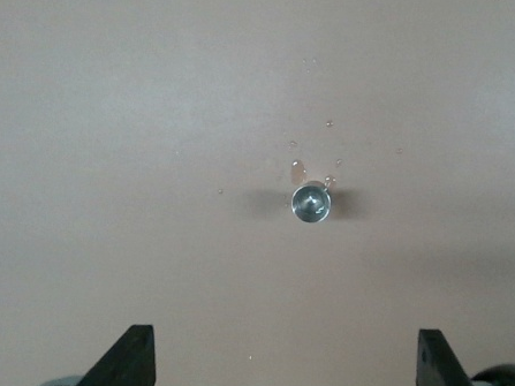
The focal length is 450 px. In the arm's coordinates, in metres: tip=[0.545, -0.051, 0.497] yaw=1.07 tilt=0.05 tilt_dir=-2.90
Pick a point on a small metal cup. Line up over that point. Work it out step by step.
Small metal cup: at (312, 199)
Spot straight below the gripper: (318, 216)
Error right in the image: about -0.007 m
Error up in the image: about 0.021 m
Image right, in the arm's axes = (cos(yaw), sin(yaw)) = (cos(1.07), sin(1.07)) = (0.480, 0.877)
Image up, in the arm's axes = (-sin(yaw), cos(yaw)) = (-0.877, 0.480)
Move = error right * image right + error up * image up = -0.007 * (0.480, 0.877) + 0.021 * (-0.877, 0.480) = (-0.022, 0.004) m
New position = tip + move = (0.545, -0.051) + (-0.022, 0.004) = (0.523, -0.047) m
Length of the move = sqrt((-0.022)^2 + 0.004^2) = 0.022 m
Lined up before moving (within 0.02 m)? 0.022 >= 0.02, so no
